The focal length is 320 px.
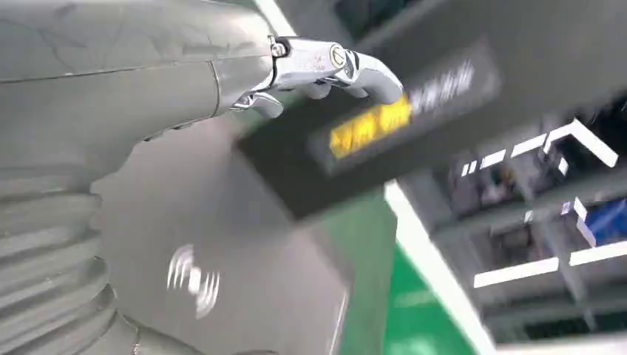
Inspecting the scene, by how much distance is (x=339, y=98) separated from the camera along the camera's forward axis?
1.061ft

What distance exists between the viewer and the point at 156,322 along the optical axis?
24.4cm
